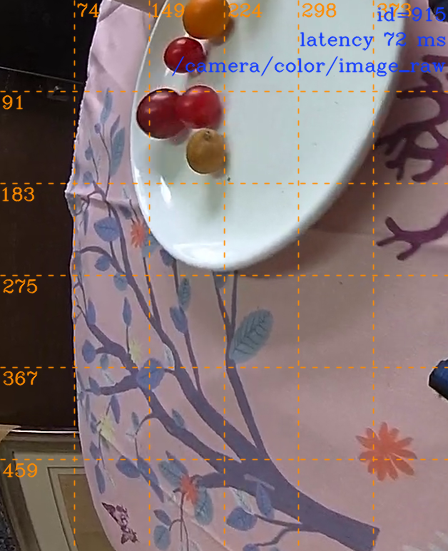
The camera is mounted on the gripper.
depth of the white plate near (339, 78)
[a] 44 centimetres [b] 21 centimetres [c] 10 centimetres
b
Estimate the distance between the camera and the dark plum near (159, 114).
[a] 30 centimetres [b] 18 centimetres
a
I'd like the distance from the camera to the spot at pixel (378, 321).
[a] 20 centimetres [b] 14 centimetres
a
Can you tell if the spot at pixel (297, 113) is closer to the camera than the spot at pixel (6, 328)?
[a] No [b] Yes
b
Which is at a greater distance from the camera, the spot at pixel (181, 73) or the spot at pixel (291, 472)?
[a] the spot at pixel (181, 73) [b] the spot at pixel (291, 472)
a
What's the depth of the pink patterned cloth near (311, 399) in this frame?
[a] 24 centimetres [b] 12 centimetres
a
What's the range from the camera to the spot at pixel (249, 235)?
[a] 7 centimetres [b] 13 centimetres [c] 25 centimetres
c
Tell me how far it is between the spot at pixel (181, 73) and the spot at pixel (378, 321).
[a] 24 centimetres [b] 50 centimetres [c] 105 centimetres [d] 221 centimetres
a
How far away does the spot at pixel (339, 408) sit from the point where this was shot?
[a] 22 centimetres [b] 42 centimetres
a
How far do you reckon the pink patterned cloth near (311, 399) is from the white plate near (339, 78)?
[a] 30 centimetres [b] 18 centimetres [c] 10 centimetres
b
